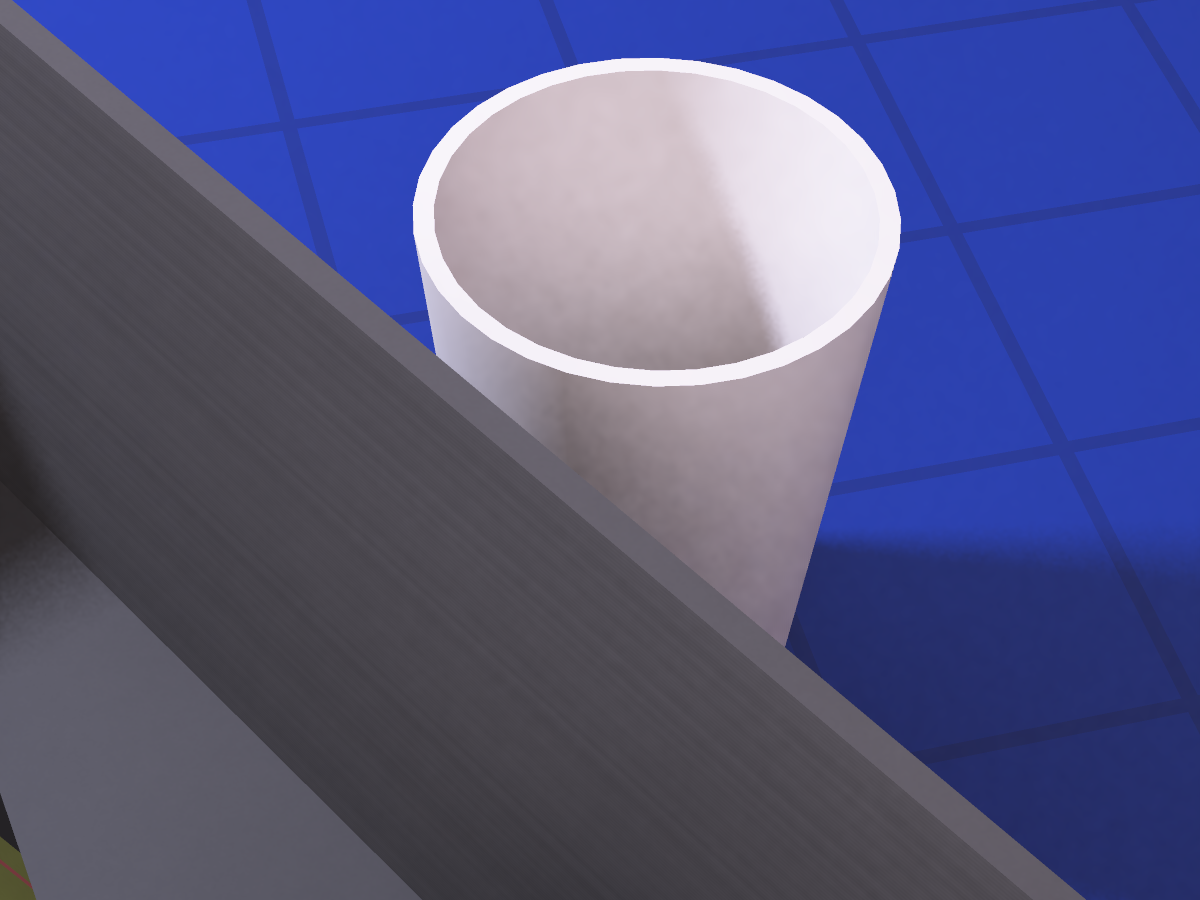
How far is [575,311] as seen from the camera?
17.71 inches

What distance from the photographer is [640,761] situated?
1.147ft

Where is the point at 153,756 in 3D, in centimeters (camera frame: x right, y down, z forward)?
(-7.1, 4.9, 44.9)

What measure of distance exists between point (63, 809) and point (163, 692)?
0.027m

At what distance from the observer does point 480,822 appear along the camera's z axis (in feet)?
1.308

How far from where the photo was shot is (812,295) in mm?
432

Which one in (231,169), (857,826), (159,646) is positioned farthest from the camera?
(231,169)

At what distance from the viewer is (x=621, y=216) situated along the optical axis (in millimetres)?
440

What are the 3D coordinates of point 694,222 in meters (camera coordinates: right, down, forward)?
(0.015, -0.036, 0.440)

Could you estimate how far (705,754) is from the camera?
33.5 centimetres

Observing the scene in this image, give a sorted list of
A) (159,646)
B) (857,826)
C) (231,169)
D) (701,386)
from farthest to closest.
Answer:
1. (231,169)
2. (159,646)
3. (701,386)
4. (857,826)

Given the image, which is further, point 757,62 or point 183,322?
point 757,62

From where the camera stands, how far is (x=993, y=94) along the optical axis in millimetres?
572

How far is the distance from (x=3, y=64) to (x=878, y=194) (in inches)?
4.96

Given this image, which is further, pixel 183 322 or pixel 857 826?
pixel 183 322

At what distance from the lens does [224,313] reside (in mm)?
380

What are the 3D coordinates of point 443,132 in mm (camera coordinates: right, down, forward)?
(-31, -63, 560)

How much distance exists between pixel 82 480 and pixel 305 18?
0.526 feet

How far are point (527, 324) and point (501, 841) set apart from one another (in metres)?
0.090

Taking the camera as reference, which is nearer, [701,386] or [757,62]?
[701,386]

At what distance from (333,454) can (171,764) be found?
0.094 metres

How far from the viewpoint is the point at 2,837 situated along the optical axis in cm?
31.6
